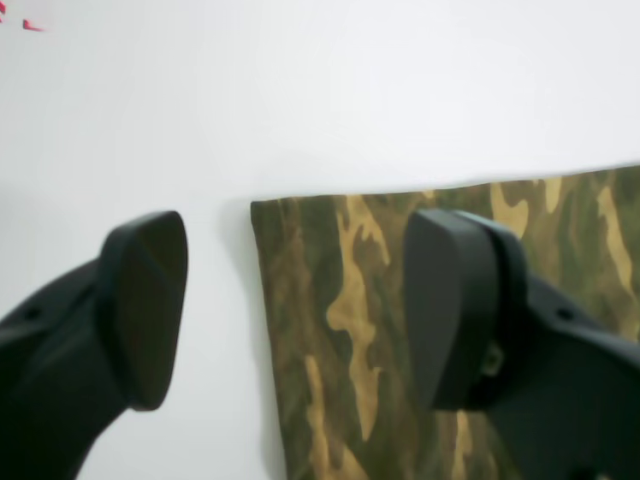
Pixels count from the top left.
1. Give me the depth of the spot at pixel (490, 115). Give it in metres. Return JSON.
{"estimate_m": 0.216}
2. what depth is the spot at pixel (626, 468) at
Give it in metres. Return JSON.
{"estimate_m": 0.061}
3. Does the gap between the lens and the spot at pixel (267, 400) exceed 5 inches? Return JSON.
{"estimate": true}
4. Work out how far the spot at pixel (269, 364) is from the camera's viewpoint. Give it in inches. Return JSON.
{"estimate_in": 7.4}
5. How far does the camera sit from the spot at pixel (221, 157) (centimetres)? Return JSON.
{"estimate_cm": 18.9}
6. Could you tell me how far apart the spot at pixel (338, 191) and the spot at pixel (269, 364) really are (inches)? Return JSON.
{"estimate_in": 3.1}
